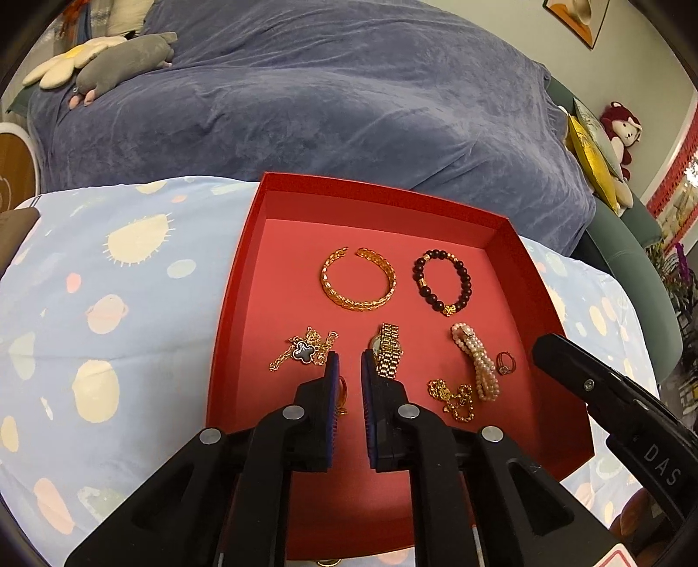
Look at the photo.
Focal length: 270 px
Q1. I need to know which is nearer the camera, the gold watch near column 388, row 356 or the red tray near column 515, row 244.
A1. the gold watch

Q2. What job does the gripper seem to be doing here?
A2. It seems to be picking up or sorting pieces of jewelry in an open box.

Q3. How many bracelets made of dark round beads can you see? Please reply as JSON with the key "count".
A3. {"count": 1}

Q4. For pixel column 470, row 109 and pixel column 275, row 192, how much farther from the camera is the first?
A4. approximately 21.1 inches

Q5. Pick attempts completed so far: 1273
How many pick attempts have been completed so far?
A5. So far, 1273 pick attempts have been completed.

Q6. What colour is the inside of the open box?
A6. Red

